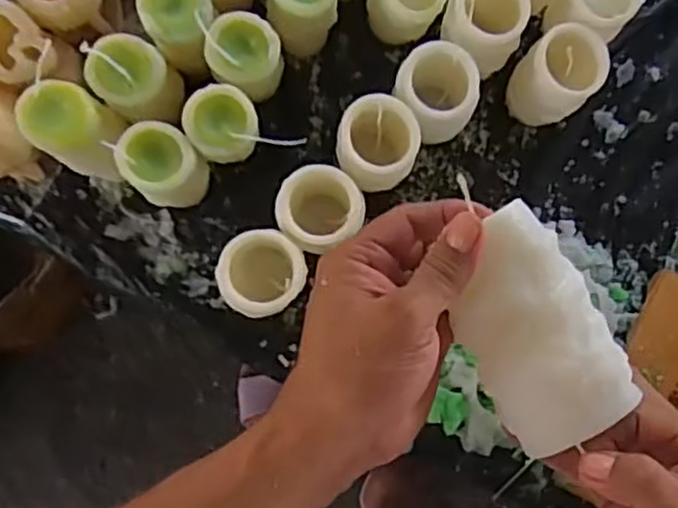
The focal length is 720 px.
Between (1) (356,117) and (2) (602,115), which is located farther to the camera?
(2) (602,115)

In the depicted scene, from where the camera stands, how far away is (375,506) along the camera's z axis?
48.60 inches

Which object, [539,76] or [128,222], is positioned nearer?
[539,76]

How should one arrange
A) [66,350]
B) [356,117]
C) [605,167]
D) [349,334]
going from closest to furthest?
[349,334] < [356,117] < [605,167] < [66,350]

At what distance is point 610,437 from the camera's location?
0.335 m

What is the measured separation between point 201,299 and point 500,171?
11.54 inches

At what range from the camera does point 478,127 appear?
673 millimetres

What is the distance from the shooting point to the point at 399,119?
551 millimetres

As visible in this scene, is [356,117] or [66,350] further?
[66,350]

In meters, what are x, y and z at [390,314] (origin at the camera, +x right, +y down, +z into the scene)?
(0.024, 0.027, 0.316)

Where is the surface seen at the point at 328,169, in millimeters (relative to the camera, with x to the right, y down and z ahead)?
(-5, -64, 556)

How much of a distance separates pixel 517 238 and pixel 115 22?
0.469 meters

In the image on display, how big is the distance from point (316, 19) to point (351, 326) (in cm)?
35.0

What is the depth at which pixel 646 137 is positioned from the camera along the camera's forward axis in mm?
661

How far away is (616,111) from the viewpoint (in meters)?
0.666

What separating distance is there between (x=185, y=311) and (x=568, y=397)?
0.412 metres

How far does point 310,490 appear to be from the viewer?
33.2 cm

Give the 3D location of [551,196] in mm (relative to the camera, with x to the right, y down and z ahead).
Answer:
(203, -55, 665)

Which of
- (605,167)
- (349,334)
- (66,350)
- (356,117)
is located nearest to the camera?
(349,334)

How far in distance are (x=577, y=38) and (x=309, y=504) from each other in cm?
41.8

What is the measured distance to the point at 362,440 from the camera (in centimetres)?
32.8

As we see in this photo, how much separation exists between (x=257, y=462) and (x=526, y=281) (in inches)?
5.73

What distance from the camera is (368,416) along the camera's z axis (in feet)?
1.046
